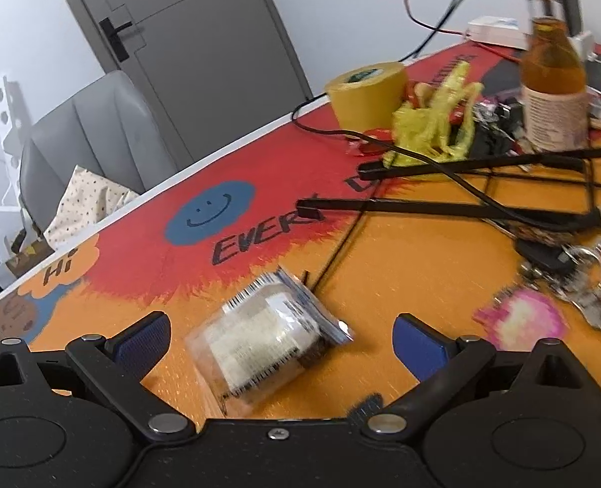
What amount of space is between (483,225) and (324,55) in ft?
4.72

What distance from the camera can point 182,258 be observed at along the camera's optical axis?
303 mm

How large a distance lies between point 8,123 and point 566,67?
201.0cm

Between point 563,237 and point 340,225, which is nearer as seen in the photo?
point 563,237

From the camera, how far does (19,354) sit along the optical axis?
0.229ft

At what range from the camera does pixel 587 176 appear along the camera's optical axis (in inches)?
7.45

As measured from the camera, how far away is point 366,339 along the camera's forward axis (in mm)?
185

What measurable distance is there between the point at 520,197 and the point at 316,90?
1.74 meters

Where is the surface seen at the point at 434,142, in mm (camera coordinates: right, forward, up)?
(100, 258, 74)

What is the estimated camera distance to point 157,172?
871 mm

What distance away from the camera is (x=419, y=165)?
24.7 cm

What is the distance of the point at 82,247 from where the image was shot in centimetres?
40.8

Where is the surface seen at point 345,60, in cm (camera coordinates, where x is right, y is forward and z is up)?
(17.6, 127.4, 68.2)

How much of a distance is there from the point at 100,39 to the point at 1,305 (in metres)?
1.54

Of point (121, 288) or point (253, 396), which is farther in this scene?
point (121, 288)

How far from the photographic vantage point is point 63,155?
0.87m

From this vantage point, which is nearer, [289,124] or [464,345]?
[464,345]
